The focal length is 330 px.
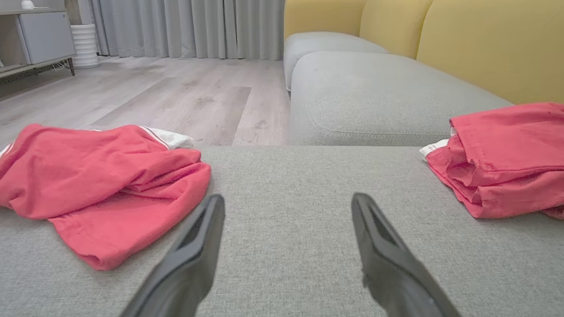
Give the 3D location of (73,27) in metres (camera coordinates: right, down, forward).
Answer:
(-1.737, -1.097, 2.746)

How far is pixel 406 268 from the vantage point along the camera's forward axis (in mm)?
73

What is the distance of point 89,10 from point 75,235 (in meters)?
3.951

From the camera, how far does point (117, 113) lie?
69.86 inches

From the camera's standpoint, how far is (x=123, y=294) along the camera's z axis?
20.5 centimetres

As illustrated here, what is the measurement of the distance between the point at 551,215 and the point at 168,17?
3.862m

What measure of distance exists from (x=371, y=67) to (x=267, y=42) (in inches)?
108.79

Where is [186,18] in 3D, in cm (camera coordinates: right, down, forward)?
(-100.5, -147.8, 351.8)

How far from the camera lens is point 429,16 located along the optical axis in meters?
1.506

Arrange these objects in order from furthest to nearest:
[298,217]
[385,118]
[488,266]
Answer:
[385,118]
[298,217]
[488,266]

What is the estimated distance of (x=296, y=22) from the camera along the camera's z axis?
280.2 cm

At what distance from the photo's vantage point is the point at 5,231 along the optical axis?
27.3cm

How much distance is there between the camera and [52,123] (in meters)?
1.630

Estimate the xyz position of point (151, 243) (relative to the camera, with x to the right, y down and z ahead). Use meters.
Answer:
(-0.098, 0.064, 0.242)

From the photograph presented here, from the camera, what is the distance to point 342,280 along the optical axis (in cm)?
21.4

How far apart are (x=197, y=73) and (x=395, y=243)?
294.7cm

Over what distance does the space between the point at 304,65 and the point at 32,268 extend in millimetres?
1206

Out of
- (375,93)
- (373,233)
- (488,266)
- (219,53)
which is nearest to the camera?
(373,233)

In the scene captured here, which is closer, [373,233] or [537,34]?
[373,233]

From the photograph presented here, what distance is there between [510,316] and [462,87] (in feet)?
2.818

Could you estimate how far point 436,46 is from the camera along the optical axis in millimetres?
1406

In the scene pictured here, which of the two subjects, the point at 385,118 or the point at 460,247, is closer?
the point at 460,247

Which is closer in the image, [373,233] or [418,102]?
[373,233]
